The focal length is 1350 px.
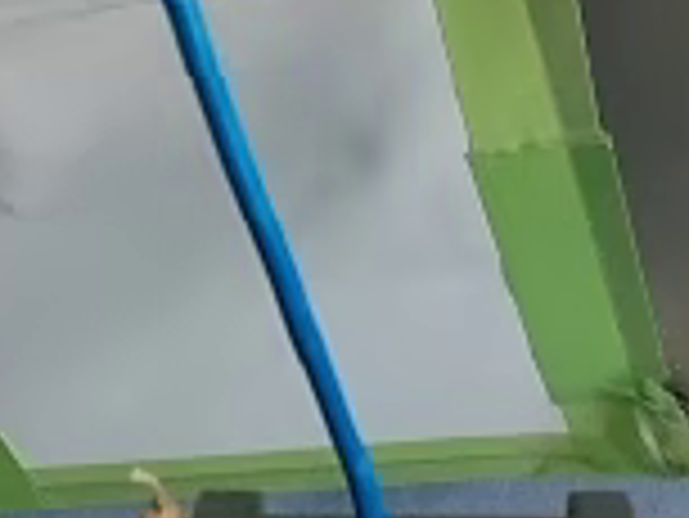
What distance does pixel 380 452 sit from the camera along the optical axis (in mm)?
525

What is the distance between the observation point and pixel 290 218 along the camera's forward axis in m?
0.448

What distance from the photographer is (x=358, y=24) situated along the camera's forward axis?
39.2cm

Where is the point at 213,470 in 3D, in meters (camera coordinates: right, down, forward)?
(-0.054, 0.087, 0.555)

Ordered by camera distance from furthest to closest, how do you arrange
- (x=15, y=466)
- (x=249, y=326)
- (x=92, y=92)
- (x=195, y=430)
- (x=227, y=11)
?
1. (x=15, y=466)
2. (x=195, y=430)
3. (x=249, y=326)
4. (x=92, y=92)
5. (x=227, y=11)

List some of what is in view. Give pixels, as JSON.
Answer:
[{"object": "blue cable", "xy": [249, 195]}]

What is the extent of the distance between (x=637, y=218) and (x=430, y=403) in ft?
0.393

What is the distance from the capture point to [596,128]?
0.394 meters

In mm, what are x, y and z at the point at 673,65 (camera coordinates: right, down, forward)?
(90, -53, 375)

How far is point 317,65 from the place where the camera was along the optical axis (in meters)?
0.406

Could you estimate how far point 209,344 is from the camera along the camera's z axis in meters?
0.502

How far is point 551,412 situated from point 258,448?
0.123 metres

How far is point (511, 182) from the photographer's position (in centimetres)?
41.3

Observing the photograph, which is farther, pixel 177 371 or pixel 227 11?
pixel 177 371

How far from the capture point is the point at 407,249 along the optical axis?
443mm

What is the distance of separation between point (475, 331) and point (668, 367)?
0.066 metres

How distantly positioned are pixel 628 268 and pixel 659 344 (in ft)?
0.112

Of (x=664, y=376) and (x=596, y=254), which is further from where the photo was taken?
(x=664, y=376)
